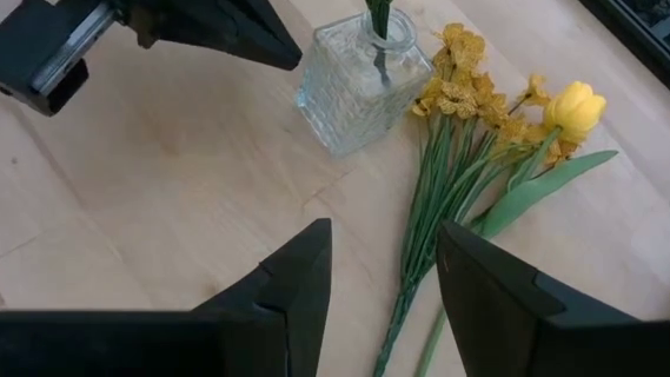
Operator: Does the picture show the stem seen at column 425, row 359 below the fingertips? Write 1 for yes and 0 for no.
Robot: 1
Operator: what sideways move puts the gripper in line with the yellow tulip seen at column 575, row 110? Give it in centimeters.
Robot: 15.7 centimeters to the right
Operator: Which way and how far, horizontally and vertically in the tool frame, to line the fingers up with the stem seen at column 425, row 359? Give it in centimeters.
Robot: 3.3 centimeters to the right, then 12.9 centimeters down
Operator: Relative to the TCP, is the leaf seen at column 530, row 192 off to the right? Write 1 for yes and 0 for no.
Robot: 1
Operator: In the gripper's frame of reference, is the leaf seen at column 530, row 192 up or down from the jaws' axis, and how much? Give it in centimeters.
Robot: 5.2 centimeters down
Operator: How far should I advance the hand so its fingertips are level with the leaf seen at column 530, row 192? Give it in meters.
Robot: 0.140 meters
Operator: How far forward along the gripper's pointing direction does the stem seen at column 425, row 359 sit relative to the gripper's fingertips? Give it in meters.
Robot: 0.072 meters
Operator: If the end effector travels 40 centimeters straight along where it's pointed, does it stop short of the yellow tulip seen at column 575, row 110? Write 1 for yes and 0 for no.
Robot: 0
